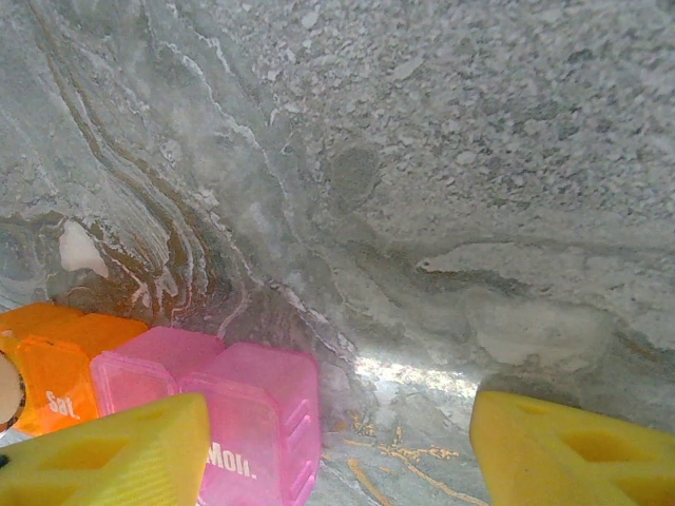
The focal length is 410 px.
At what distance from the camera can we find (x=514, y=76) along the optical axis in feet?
0.238

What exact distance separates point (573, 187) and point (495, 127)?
0.018m

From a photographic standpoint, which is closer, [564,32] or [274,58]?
[564,32]

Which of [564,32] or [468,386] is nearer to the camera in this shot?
[564,32]

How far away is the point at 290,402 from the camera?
3.53 inches

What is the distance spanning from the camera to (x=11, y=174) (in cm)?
13.4

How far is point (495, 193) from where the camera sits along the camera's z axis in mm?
79

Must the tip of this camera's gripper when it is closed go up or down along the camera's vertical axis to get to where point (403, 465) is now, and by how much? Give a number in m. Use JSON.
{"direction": "down", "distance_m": 0.019}

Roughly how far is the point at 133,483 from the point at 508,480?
0.065m

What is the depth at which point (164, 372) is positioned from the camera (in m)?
0.096

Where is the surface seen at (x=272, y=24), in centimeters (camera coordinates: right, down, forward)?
(-1.4, -4.9, 8.7)

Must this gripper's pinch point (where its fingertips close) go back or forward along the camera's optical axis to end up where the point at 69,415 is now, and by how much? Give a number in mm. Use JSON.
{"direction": "forward", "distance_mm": 22}

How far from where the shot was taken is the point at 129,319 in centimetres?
13.0

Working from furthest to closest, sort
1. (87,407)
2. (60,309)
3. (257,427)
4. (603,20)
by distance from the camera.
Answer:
(60,309)
(87,407)
(257,427)
(603,20)

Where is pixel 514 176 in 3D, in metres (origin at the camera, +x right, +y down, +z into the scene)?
(0.033, -0.014, 0.077)

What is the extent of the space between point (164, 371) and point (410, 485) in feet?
0.226

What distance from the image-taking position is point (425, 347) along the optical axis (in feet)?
0.308

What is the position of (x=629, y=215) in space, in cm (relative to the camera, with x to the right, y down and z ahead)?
(5.1, -0.7, 7.2)

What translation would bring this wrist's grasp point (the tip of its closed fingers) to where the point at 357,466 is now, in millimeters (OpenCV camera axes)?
(4, 23, 18)

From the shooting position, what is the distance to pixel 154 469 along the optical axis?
0.219 ft

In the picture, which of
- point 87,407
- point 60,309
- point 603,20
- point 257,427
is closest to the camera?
point 603,20

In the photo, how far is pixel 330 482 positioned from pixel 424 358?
0.169ft

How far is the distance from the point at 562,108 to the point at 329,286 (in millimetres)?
60

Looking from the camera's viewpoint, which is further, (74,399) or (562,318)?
(74,399)

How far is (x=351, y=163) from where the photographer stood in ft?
0.290

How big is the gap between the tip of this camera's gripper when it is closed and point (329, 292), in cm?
2.7

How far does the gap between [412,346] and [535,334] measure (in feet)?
0.086
